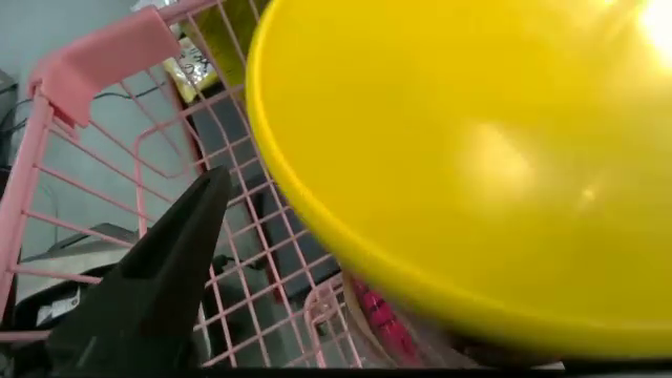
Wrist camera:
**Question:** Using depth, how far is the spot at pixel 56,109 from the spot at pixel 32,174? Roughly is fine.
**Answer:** 2 inches

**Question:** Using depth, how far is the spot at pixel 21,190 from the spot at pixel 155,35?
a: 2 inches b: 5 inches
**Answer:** b

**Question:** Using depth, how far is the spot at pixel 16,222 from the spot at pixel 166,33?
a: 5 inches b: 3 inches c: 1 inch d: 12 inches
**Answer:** a

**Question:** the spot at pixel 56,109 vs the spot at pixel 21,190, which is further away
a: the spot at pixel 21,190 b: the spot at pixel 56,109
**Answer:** b

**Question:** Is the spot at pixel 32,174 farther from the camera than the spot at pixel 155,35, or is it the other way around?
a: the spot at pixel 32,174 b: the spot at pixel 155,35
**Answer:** b

